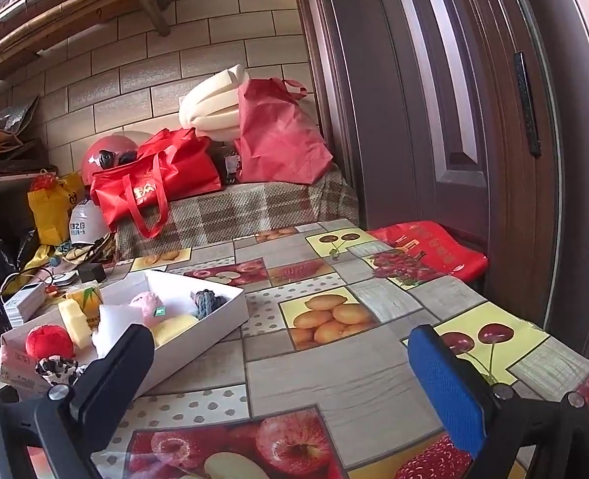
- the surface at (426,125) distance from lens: 761 millimeters
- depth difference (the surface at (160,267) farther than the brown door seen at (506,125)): 267 millimeters
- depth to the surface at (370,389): 231 millimeters
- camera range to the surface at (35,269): 828 millimeters
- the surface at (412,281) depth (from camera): 396 millimeters
